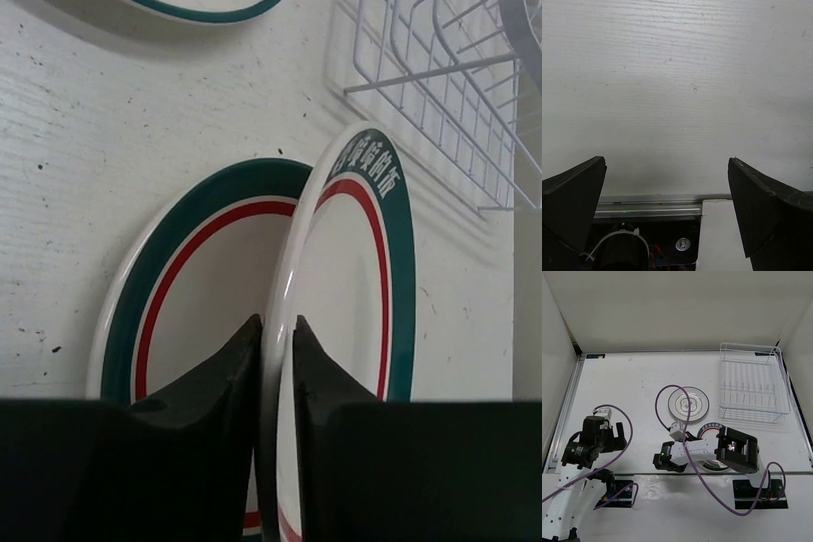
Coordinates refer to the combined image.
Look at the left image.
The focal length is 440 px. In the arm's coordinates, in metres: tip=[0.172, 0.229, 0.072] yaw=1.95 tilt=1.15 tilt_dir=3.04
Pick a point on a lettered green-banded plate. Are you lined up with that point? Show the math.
Lettered green-banded plate: at (348, 272)
Spot straight below the gripper: (183, 320)
Gap right in the image ≈ 0.075 m
Gap up in the image ≈ 0.023 m
Image right, in the arm's axes = (cos(yaw), sin(yaw)) = (cos(1.95), sin(1.95)) = (-0.370, 0.929)
Image up, in the arm's axes = (-sin(yaw), cos(yaw)) = (-0.929, -0.370)
Move = gap right · image right + gap up · image up = 0.075 · (-0.370, 0.929) + 0.023 · (-0.929, -0.370) = (-0.049, 0.061) m
Goal = tip + move = (0.172, 0.229) + (-0.049, 0.061) = (0.123, 0.290) m
Length of the move = √((-0.049)² + 0.061²) = 0.078 m
Lined up (within 0.02 m)? 0.078 ≥ 0.02, so no
